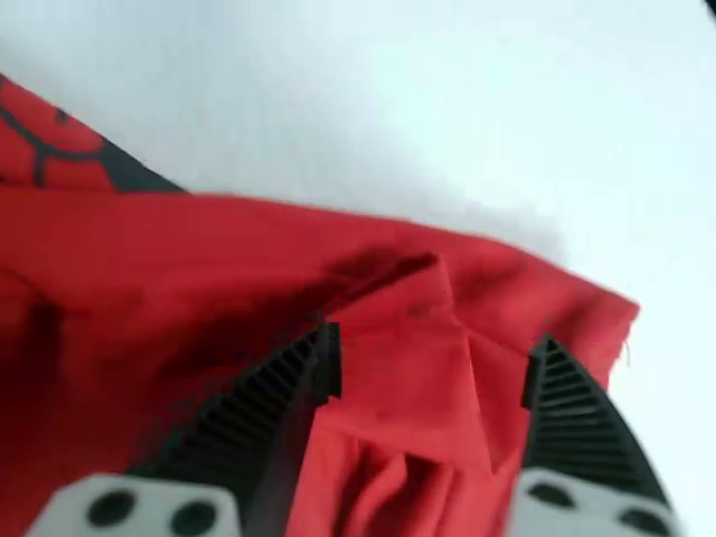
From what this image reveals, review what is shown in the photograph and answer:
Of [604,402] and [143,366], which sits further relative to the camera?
[143,366]

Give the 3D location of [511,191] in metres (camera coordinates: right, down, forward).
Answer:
(0.057, -0.025, 0.182)

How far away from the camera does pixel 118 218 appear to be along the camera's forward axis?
0.149m

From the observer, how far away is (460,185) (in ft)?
0.582

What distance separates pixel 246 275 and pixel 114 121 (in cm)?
6.2

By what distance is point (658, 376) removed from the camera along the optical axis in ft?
0.635

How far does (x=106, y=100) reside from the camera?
15.4 cm

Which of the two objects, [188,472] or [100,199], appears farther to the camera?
[100,199]

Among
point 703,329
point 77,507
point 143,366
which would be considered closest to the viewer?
point 77,507

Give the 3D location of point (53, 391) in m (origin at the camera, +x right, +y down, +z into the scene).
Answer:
(-0.084, 0.036, 0.143)

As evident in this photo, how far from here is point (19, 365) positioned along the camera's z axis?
0.468 ft

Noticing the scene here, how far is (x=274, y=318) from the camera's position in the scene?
0.515 feet

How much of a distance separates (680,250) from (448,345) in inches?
4.32

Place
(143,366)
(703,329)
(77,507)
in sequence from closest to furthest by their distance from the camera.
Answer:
(77,507), (143,366), (703,329)

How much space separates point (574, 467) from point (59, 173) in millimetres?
151

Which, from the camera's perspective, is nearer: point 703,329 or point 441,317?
point 441,317

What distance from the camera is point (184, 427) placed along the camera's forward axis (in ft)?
0.301

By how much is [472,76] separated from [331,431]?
0.130 metres

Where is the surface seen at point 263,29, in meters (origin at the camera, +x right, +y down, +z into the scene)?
(-0.029, -0.075, 0.166)

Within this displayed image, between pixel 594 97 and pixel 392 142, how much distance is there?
8.3 cm

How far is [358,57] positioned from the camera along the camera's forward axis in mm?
172

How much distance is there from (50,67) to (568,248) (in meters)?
0.180

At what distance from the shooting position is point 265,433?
93 mm
